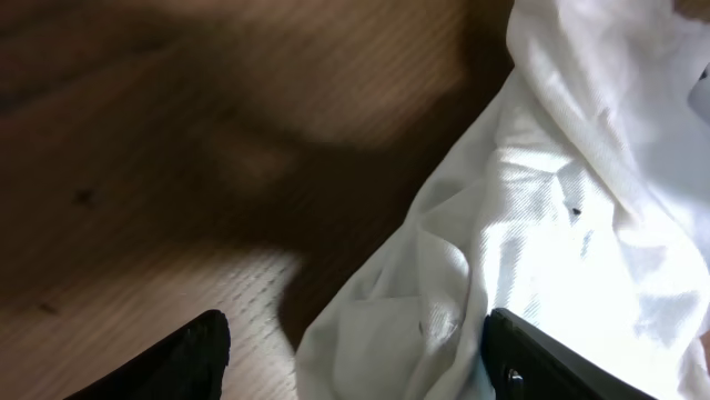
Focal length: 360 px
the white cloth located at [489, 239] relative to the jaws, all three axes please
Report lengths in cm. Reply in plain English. The fingertips will meet the white cloth after a gripper-frame move of 3.8 cm to the right, 1.7 cm up and 1.7 cm forward.
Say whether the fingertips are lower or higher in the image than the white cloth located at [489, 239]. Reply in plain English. In the image, the fingertips appear lower than the white cloth located at [489, 239].
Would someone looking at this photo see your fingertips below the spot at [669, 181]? Yes.
